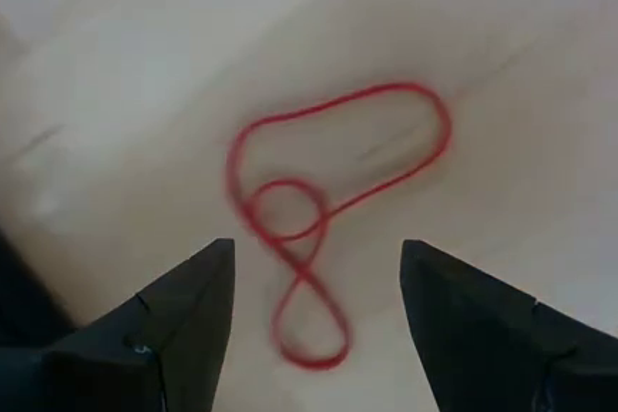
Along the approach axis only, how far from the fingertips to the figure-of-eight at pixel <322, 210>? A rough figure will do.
Approx. 4 centimetres.

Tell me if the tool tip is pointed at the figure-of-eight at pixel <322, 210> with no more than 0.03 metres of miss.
Yes.

